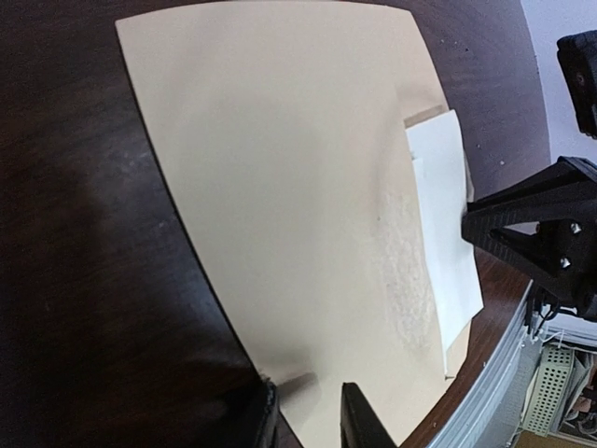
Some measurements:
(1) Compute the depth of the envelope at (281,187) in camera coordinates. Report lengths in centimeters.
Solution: About 9 cm.
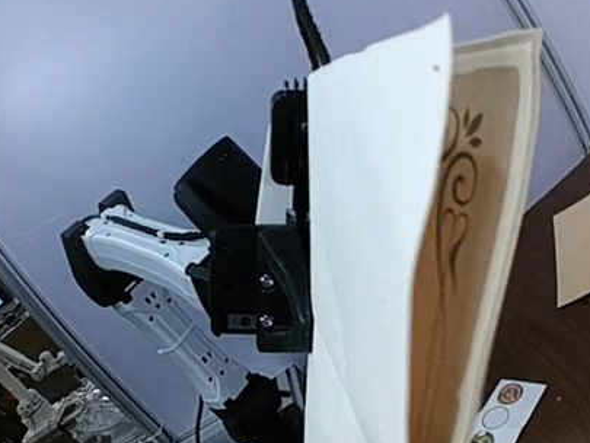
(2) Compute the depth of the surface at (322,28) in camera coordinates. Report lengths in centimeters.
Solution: About 76 cm.
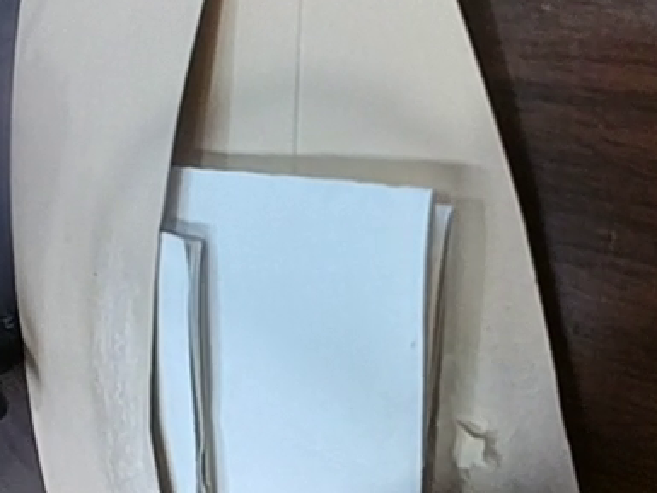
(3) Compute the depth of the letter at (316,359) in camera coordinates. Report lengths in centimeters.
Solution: About 9 cm.
